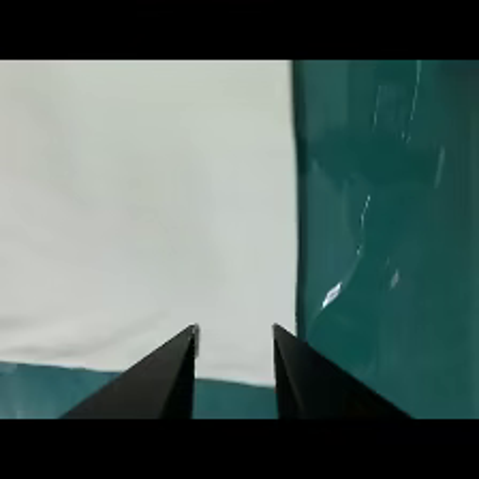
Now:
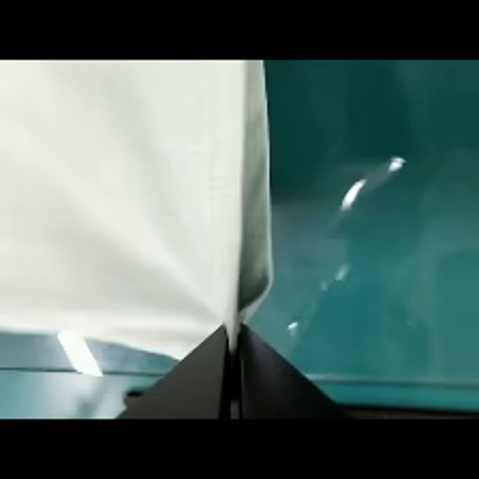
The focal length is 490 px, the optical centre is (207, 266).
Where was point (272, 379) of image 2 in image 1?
on the gripper
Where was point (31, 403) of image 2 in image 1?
out of view
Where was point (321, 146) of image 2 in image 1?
[328, 340]
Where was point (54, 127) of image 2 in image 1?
[148, 302]
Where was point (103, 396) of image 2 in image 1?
out of view
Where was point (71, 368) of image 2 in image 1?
out of view
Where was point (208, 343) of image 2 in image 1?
on the gripper
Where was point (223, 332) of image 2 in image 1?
on the gripper
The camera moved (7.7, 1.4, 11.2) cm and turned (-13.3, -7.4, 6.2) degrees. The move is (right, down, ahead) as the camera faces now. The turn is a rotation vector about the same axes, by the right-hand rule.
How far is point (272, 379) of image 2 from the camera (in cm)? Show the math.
Same point in image 1: it moves with the camera, so can't triangulate
Estimated depth ≈ 12.1 cm
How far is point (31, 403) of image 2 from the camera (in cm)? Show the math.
Same point in image 1: out of view, so can't triangulate
Estimated depth ≈ 42.7 cm
